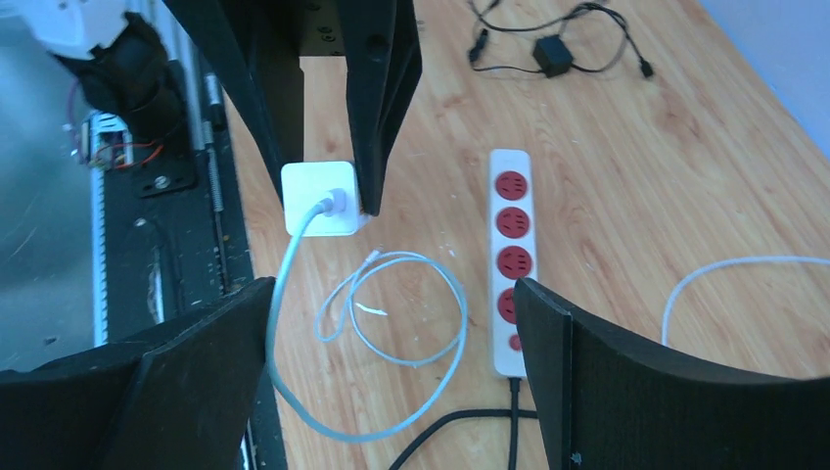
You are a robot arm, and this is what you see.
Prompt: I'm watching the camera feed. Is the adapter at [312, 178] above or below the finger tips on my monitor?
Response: The adapter at [312, 178] appears above the finger tips in the camera image.

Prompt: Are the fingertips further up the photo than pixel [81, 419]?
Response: Yes.

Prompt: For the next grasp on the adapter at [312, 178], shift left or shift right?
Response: The adapter at [312, 178]? left.

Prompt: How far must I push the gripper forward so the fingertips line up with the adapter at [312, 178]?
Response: 53 millimetres in the pointing direction.

